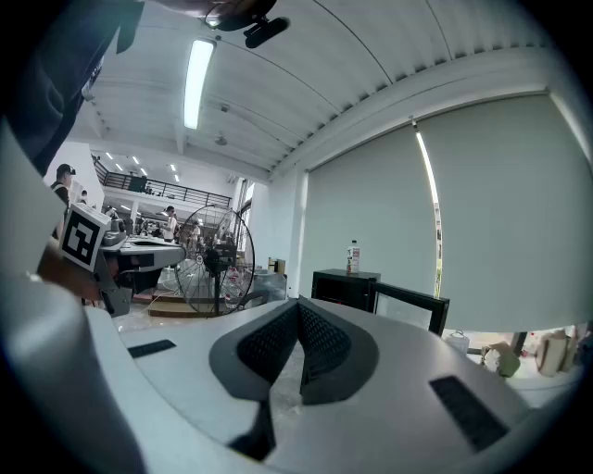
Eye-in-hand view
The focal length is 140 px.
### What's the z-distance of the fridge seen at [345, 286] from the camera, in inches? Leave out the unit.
30.9

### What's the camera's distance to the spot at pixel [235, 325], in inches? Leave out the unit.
2.7

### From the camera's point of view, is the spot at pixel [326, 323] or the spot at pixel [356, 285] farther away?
spot at pixel [356, 285]

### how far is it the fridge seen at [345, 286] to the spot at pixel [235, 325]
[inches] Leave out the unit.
32.0

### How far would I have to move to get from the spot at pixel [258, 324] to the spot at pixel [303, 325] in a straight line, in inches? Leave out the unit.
1.6

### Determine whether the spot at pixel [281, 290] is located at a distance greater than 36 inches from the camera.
yes

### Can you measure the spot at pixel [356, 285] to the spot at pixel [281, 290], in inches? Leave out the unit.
52.2

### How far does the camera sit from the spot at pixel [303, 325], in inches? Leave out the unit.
3.8

